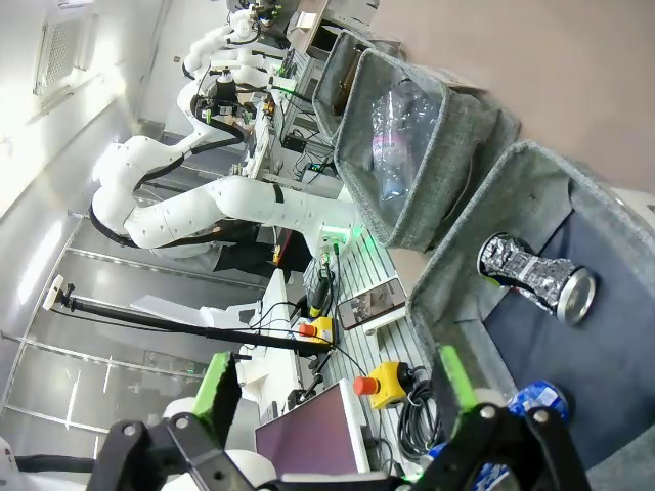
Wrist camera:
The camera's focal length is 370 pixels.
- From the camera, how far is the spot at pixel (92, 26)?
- 2.16 metres
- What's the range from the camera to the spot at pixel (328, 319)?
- 1.03 metres
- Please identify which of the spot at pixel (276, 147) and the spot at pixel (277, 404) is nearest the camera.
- the spot at pixel (277, 404)
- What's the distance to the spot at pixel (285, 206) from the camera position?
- 0.99 metres
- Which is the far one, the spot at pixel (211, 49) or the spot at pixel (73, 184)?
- the spot at pixel (73, 184)
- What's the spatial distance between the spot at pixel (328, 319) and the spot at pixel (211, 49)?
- 1.93 metres
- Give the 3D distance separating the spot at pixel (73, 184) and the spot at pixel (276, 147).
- 2.29 metres
